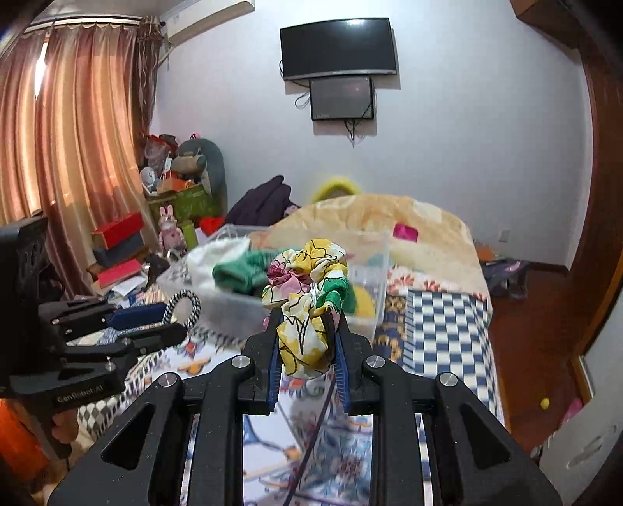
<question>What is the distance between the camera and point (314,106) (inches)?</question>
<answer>approx. 51.2 inches</answer>
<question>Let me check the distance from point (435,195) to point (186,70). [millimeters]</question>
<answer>approx. 2241 millimeters</answer>
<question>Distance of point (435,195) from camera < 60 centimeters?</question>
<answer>nope</answer>
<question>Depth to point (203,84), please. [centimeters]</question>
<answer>approx. 145.4 centimeters</answer>
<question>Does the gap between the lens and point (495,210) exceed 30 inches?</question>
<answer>yep</answer>
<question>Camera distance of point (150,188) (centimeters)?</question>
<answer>approx. 156.0 centimeters</answer>
